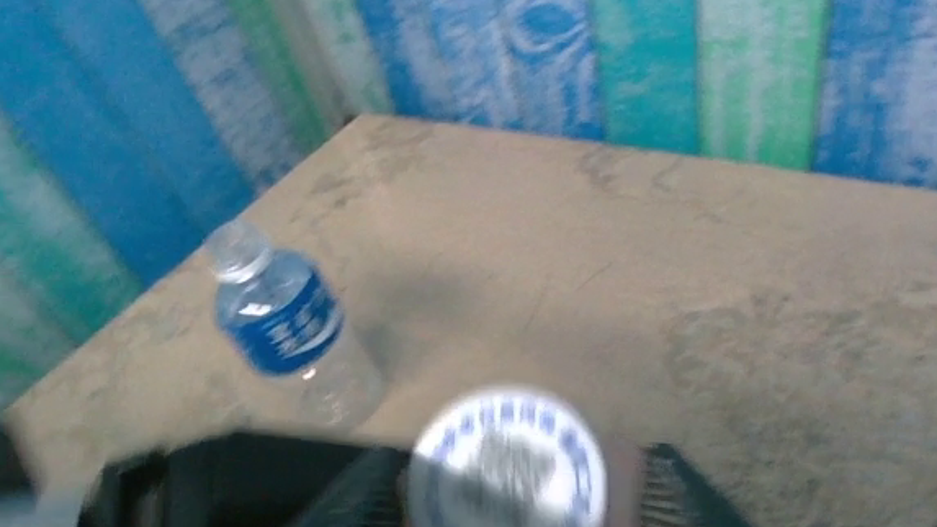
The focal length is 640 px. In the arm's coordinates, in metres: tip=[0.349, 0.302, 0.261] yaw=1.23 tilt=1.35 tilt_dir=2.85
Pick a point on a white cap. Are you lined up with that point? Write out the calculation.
White cap: pixel (507, 481)
Where the gripper would land, going straight down: (520, 479)
Offset right in the image ≈ 0.000 m
Offset up in the image ≈ -0.004 m
Image right, in the arm's axes = (cos(yaw), sin(yaw)) = (cos(1.23), sin(1.23)) = (0.334, 0.942)
Image up, in the arm's axes = (-sin(yaw), cos(yaw)) = (-0.942, 0.334)
Move = offset right × image right + offset up × image up = 0.000 × (0.334, 0.942) + (-0.004) × (-0.942, 0.334) = (0.004, -0.001) m
Target = tip + move = (0.349, 0.302) + (0.004, -0.001) = (0.353, 0.301) m
Length of the move = √(0.004² + (-0.001)²) = 0.004 m
Lined up (within 0.02 m)? 0.004 < 0.02, so yes
